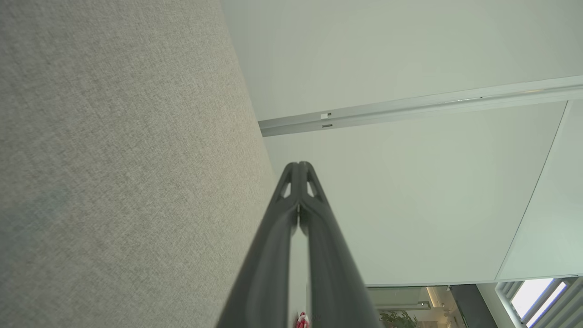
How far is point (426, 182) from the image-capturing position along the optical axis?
80.0 cm

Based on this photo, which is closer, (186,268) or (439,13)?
(186,268)

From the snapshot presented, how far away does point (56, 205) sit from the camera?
10.9 cm

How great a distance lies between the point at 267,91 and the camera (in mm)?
705

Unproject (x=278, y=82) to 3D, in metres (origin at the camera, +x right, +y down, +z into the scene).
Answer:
(-0.044, -0.223, 0.684)

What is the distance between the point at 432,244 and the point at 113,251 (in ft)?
3.77

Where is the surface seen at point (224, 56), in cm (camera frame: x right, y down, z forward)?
(-9.7, -13.9, 31.5)

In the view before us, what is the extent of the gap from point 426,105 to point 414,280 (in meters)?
0.92

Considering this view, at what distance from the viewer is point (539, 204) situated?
770mm

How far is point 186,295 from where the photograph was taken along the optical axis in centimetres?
19.0

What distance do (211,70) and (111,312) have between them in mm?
247

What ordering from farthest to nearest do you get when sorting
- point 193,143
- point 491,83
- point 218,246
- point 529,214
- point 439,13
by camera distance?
1. point 529,214
2. point 491,83
3. point 439,13
4. point 218,246
5. point 193,143

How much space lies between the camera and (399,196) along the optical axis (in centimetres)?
85.1

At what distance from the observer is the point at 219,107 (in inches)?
10.90

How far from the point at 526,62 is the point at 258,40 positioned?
0.72m

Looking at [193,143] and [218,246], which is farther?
[218,246]

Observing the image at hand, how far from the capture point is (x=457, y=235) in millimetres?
906

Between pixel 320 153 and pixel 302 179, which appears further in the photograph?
pixel 320 153

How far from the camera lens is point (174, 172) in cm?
19.0

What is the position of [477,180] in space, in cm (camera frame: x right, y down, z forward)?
(64.7, 9.2, 76.0)

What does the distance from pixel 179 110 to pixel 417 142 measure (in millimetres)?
733

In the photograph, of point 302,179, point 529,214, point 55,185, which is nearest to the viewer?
point 302,179

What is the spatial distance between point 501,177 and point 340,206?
56.8 cm
